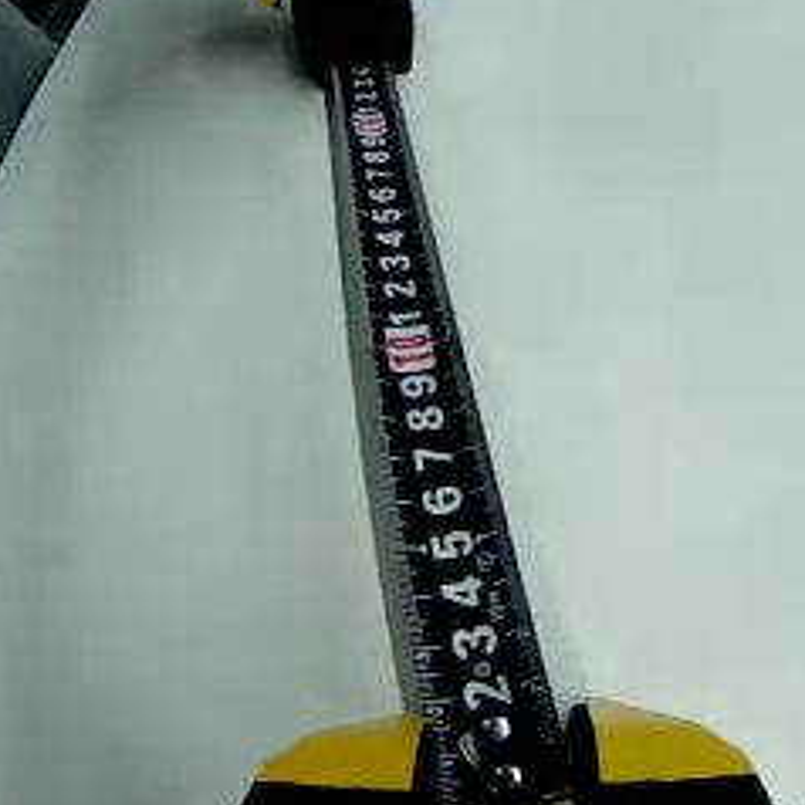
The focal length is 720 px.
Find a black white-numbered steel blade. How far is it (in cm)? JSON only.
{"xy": [468, 647], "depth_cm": 12.6}
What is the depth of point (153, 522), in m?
0.156
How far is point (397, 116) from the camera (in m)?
0.220
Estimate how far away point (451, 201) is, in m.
0.213
